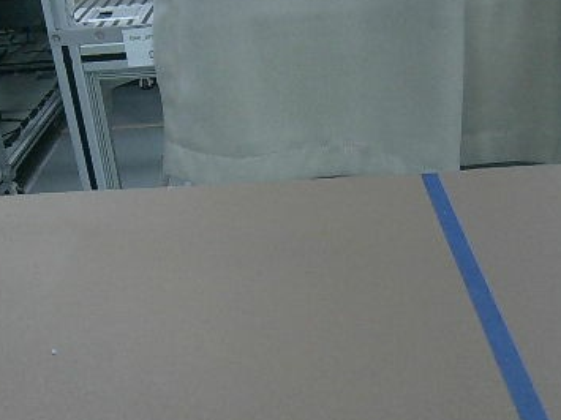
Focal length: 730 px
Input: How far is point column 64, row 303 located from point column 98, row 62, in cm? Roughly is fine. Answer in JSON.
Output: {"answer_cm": 71}
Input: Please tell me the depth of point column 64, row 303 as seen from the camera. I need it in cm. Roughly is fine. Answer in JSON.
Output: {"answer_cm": 38}
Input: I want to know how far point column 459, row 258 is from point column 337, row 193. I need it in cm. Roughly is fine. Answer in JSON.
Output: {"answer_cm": 11}
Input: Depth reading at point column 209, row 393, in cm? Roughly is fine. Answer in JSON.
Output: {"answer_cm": 31}
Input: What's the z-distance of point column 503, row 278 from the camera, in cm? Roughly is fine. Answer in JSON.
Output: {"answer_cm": 37}
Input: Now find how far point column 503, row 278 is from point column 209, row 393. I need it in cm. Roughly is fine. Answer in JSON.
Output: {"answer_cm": 16}
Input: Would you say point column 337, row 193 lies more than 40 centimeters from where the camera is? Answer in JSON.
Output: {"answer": true}
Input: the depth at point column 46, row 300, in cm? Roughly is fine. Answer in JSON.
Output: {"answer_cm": 38}
